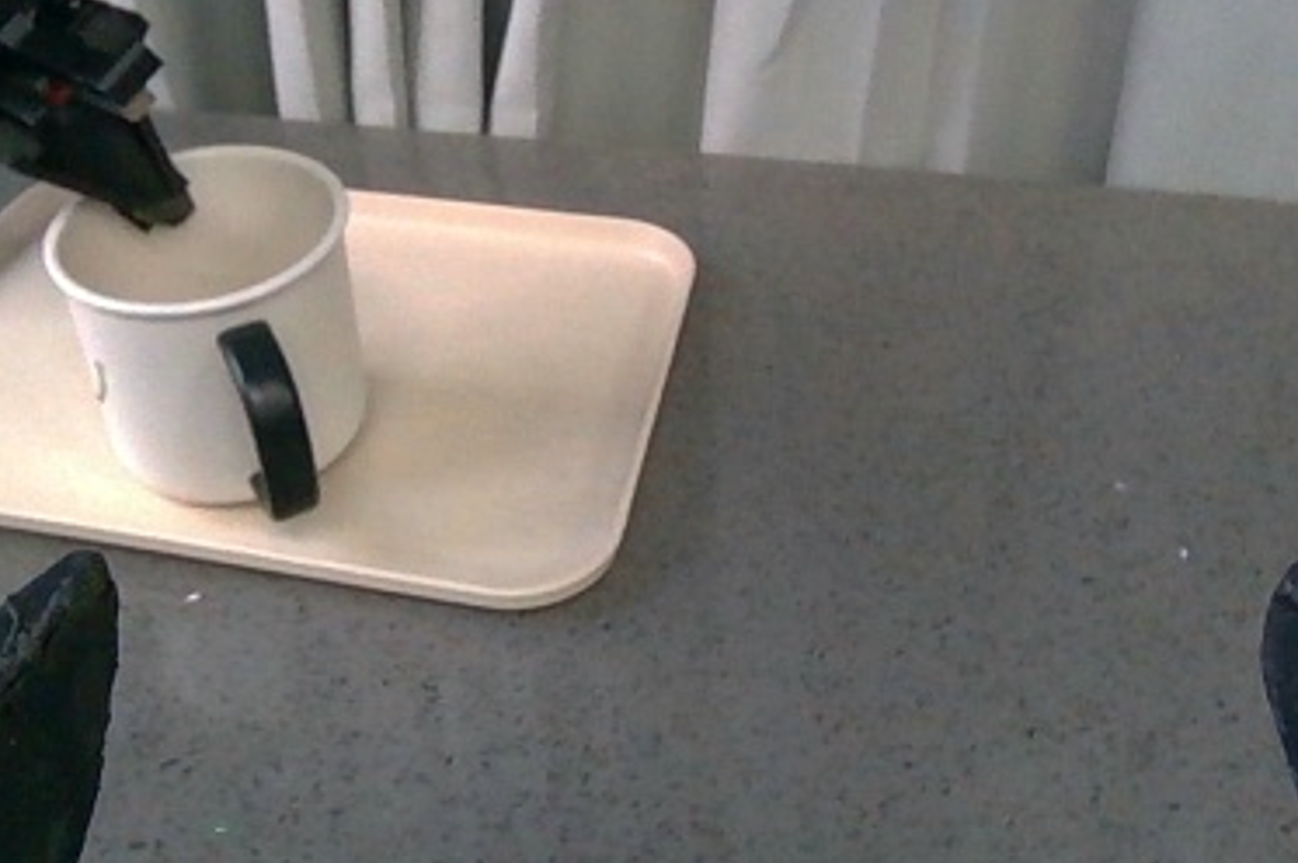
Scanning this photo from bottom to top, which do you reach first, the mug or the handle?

the handle

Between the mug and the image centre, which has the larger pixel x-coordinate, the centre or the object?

the centre

